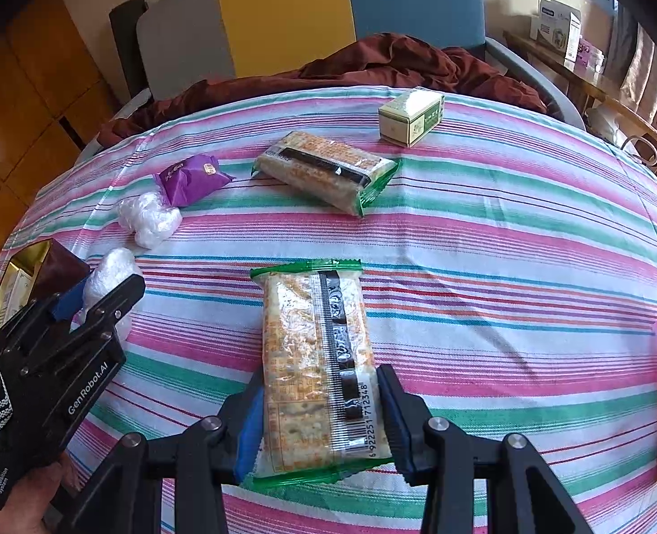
Question: From where this photo was taken, how far away is the spot at column 516, row 104?
(A) 67.4 centimeters
(B) 139.6 centimeters
(C) 32.6 centimeters
(D) 15.7 centimeters
Answer: (C) 32.6 centimeters

Question: distance from camera to the spot at column 373, row 495?
(A) 9.4 centimeters
(B) 14.3 centimeters
Answer: (A) 9.4 centimeters

Question: How far from the spot at column 150, row 301 is the spot at column 344, row 492?
(A) 33.0 centimeters
(B) 17.5 centimeters
Answer: (B) 17.5 centimeters

Question: How far does the camera sit from the spot at column 150, row 301?
(A) 16.9 centimeters
(B) 55.5 centimeters
(C) 30.6 centimeters
(D) 9.3 centimeters
Answer: (A) 16.9 centimeters

Question: Less than 6.1 centimeters from the camera: is that where the spot at column 344, row 492 is?
(A) No
(B) Yes
Answer: (A) No

Question: How long would a straight line from the spot at column 520, row 241 to the spot at column 516, row 104 be?
(A) 36.6 centimeters
(B) 18.6 centimeters
Answer: (A) 36.6 centimeters

Question: The spot at column 376, row 492 is it farther from camera than the spot at column 90, row 267?
(A) No
(B) Yes
Answer: (A) No

